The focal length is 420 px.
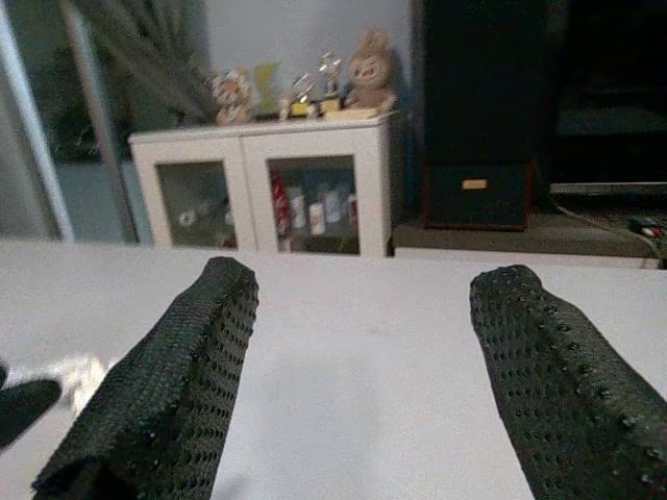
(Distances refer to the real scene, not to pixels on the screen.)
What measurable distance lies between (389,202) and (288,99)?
496 mm

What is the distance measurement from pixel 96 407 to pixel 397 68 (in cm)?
136.0

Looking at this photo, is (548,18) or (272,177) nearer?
(548,18)

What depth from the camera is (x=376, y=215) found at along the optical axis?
1.06m

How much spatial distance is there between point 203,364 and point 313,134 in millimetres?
1016

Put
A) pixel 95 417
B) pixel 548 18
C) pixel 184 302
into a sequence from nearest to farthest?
1. pixel 95 417
2. pixel 184 302
3. pixel 548 18

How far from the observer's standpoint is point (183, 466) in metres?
0.06

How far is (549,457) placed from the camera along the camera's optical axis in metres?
0.07

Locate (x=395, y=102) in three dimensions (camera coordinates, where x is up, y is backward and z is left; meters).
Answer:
(0.417, -1.242, -0.178)

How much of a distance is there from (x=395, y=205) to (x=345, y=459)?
3.051 ft

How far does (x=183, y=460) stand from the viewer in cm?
6.1

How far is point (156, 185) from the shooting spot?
1.24 metres

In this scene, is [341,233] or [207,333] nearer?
[207,333]

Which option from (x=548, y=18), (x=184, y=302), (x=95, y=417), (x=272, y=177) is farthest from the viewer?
(x=272, y=177)

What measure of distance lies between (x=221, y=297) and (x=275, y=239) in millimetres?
1107

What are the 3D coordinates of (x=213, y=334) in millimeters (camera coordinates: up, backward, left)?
(-16, -72, 21)

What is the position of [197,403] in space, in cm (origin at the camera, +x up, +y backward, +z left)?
(-2.5, -6.4, 2.1)

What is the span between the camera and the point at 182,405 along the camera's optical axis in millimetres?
60

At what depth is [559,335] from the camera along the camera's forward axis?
6.9 centimetres

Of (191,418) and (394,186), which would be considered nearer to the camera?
(191,418)

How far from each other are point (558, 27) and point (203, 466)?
1.09 meters

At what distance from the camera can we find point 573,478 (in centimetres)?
6.3

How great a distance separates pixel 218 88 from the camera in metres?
1.34
